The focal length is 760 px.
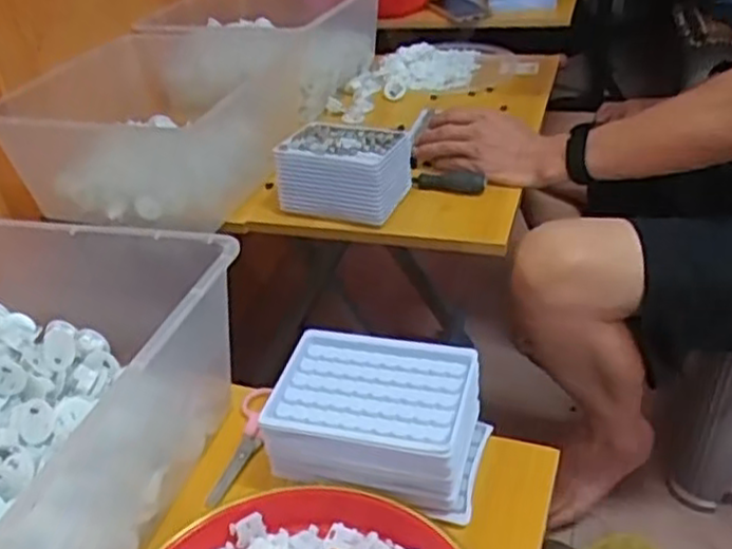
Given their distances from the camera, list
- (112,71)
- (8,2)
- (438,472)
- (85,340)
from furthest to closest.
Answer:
1. (112,71)
2. (8,2)
3. (85,340)
4. (438,472)

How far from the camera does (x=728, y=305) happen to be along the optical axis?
0.794 metres

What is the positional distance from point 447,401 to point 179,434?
8.21 inches

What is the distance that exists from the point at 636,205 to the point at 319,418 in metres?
0.532

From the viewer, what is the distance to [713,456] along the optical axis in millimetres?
1034

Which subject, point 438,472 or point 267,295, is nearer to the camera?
point 438,472

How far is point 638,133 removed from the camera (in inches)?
30.06

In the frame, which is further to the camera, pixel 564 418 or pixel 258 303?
pixel 258 303

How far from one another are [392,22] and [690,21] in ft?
2.551

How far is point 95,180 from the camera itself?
0.862m

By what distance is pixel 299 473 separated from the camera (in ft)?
1.670

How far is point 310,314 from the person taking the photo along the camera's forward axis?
136.9cm

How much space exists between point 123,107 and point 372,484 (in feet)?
2.581

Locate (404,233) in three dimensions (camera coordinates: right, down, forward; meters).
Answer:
(0.040, -0.043, 0.804)

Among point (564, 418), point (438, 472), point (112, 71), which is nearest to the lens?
point (438, 472)

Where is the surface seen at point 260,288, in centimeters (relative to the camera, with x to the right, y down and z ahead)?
(-18.7, 2.5, 133.4)

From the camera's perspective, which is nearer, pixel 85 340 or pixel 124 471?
pixel 124 471

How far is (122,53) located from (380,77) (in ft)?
1.194

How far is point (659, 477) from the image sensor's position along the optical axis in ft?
3.477

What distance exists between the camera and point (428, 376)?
52.2 centimetres

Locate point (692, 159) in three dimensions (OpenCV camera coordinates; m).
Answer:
(0.320, -0.113, 0.755)

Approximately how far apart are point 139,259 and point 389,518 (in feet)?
0.897

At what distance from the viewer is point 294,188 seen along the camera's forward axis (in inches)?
32.33
